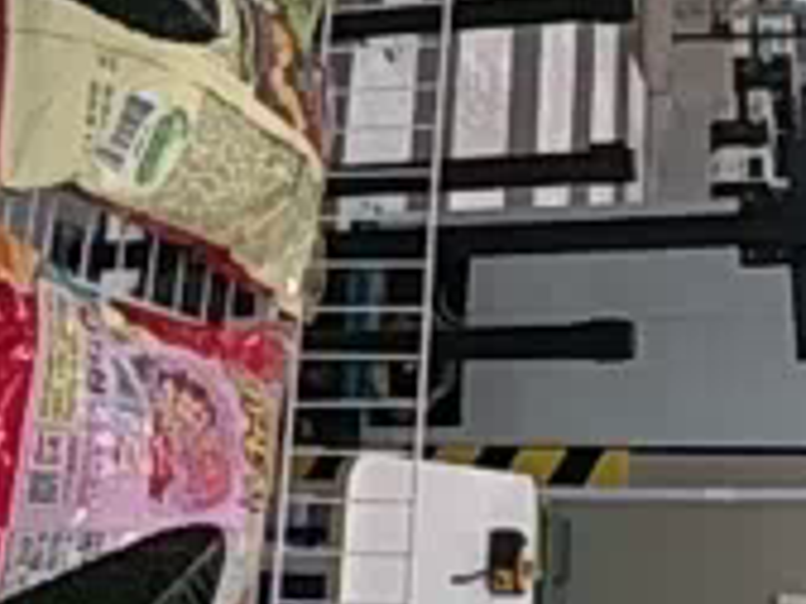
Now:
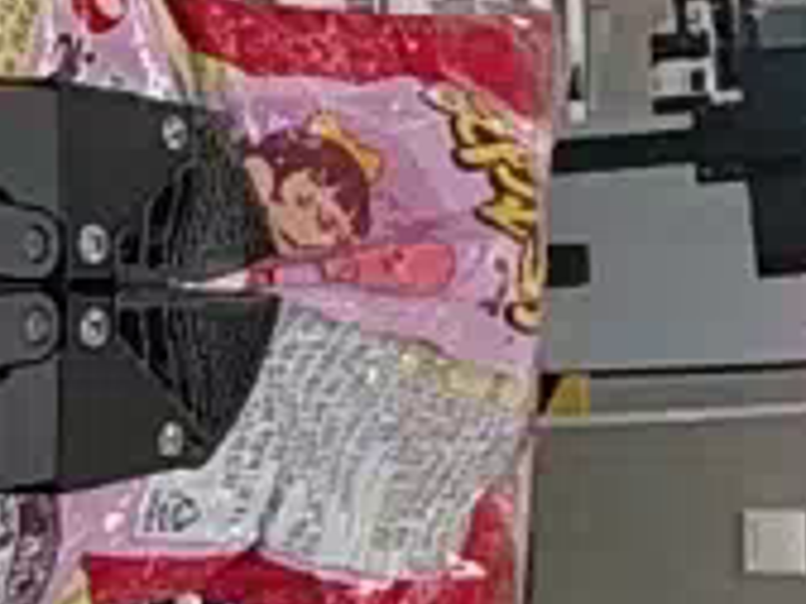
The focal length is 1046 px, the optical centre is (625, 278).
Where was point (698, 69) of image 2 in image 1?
[755, 156]
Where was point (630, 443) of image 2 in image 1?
[668, 520]
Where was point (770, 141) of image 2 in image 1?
out of view
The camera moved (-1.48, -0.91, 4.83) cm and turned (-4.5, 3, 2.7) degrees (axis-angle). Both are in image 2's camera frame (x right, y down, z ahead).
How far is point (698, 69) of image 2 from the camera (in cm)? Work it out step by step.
Match in image 1: (755, 156)
Lens distortion: small
With the camera's turn undone = (755, 156) rotated by (4.5, -3, -2.7) degrees = (693, 68)
Parallax in x = 693 - 698 = -5 px, too small to triangulate
Estimated depth ≈ 868.9 cm
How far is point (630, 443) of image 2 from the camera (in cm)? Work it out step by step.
Match in image 1: (668, 520)
Lens distortion: small
With the camera's turn undone = (668, 520) rotated by (4.5, -3, -2.7) degrees = (622, 434)
Parallax in y = 434 - 443 = -9 px, too small to triangulate
Estimated depth ≈ 211.1 cm
